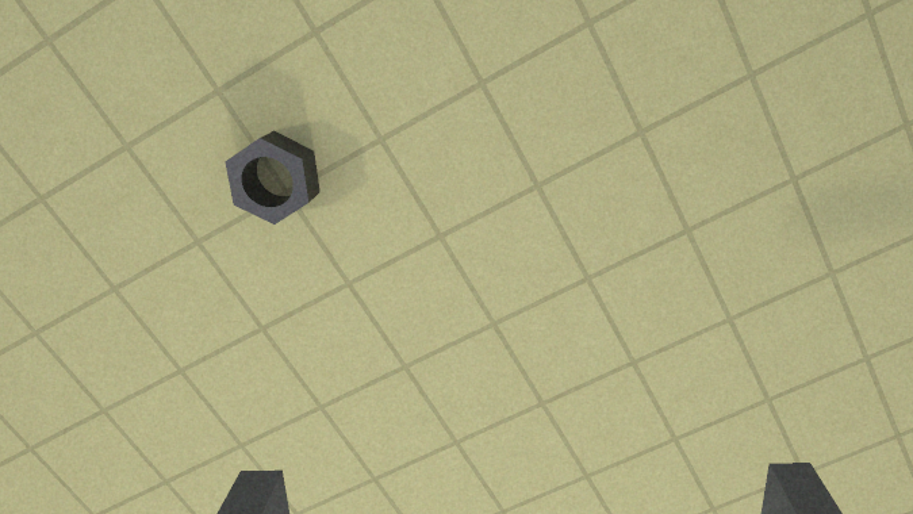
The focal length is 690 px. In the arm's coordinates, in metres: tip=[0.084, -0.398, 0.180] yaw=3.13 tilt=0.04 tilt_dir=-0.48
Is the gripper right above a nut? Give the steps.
Nut: at (256, 192)
Spot straight below the gripper: (529, 289)
Offset right in the picture: about -0.069 m
Offset up in the picture: about 0.029 m
Picture right, in the arm's axes = (cos(yaw), sin(yaw)) = (cos(3.13), sin(3.13)) = (-1.000, 0.012)
Picture up, in the arm's axes = (-sin(yaw), cos(yaw)) = (-0.012, -1.000)
Move = offset right * picture right + offset up * picture up = -0.069 * (-1.000, 0.012) + 0.029 * (-0.012, -1.000) = (0.069, -0.030) m
Target = tip + move = (0.084, -0.398) + (0.069, -0.030) = (0.153, -0.428) m
Length of the move = sqrt(0.069^2 + (-0.030)^2) = 0.075 m
Lined up (within 0.02 m)? 0.075 >= 0.02, so no
